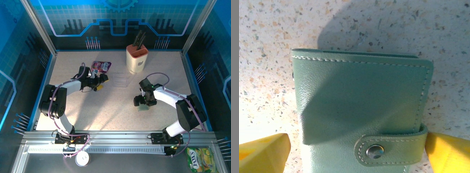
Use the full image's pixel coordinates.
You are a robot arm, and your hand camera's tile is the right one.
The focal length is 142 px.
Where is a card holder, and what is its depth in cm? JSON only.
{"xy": [362, 108], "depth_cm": 7.8}
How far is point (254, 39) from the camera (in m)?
0.093
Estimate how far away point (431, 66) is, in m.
0.070
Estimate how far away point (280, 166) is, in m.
0.084
